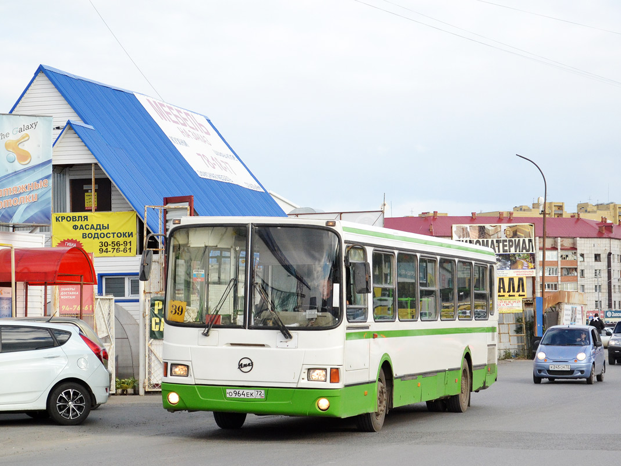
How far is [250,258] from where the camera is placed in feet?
39.3

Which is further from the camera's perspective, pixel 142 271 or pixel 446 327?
pixel 446 327

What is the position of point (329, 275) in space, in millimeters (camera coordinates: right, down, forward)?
(247, 550, 11833)

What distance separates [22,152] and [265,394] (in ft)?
45.8

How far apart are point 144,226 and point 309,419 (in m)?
13.9

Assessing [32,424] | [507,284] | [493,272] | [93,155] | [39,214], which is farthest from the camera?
[507,284]

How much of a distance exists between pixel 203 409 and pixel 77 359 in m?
3.18

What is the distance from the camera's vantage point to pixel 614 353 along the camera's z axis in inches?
1454

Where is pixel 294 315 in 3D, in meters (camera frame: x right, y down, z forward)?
(-0.21, 1.05, 11.75)

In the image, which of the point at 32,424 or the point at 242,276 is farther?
the point at 32,424

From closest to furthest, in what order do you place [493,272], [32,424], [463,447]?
[463,447]
[32,424]
[493,272]

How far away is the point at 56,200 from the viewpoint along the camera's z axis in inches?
1202

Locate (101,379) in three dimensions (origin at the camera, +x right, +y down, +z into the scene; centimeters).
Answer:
(-332, 233, 1459)

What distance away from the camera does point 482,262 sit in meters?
18.2

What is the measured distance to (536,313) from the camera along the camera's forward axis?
42.8m

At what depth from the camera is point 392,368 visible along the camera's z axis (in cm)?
1355

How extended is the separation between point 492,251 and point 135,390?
8902mm

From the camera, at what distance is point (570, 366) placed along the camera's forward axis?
83.5 ft

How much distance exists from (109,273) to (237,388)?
17.8 metres

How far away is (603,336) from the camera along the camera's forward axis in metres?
50.8

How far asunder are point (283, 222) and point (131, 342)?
516 inches

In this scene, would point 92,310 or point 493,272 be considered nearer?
point 493,272

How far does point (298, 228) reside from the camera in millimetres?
12062
